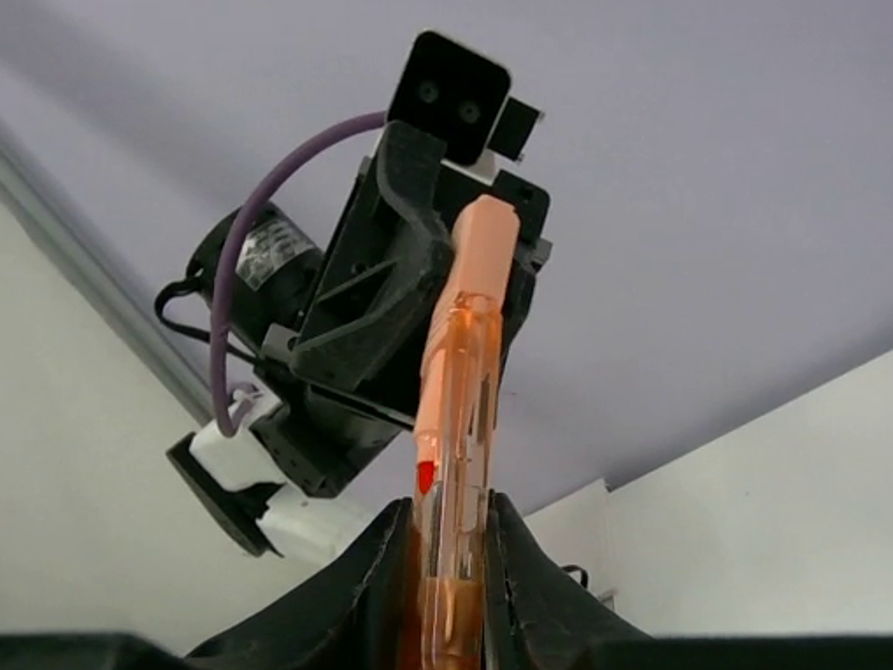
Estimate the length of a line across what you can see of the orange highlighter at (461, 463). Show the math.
Actual size ≈ 1.3 cm
Endpoints: (418, 460), (488, 466)
Size in pixels = √((488 - 418)² + (466 - 460)²) = 70 px
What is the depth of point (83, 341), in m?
0.782
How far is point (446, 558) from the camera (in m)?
0.117
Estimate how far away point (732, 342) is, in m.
0.667
